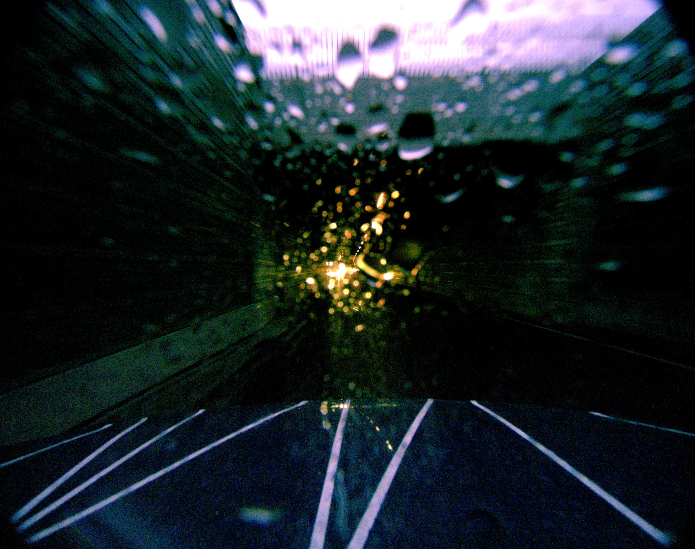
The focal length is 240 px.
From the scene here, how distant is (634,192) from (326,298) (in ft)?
44.5

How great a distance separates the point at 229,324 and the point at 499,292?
9147 mm

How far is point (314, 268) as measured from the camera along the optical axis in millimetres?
18621

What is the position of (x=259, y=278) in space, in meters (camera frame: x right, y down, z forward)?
(-2.44, 0.02, 6.65)

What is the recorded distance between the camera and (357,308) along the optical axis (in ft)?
36.9

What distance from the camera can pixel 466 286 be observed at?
12068 mm

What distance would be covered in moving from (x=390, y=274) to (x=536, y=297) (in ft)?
90.6

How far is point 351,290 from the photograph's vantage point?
21.0 m

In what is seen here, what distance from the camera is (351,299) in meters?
15.2

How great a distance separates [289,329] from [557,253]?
775 centimetres

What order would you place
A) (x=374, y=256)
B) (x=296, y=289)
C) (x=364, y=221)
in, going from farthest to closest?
1. (x=374, y=256)
2. (x=364, y=221)
3. (x=296, y=289)

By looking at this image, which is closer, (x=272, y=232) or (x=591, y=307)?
(x=591, y=307)

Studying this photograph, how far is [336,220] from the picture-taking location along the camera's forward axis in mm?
15947

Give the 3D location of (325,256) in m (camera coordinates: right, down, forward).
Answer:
(-2.76, -2.54, 29.34)

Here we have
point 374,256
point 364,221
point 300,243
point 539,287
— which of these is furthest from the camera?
point 374,256

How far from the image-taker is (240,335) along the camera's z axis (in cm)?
541

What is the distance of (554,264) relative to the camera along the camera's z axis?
670 cm

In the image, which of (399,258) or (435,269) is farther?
(399,258)

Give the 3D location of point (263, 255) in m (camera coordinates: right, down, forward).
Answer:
(-2.52, -0.66, 7.20)

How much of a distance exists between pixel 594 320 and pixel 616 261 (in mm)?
1388

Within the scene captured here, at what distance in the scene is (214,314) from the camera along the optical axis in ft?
14.7

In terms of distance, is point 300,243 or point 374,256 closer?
point 300,243

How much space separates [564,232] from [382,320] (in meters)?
5.63
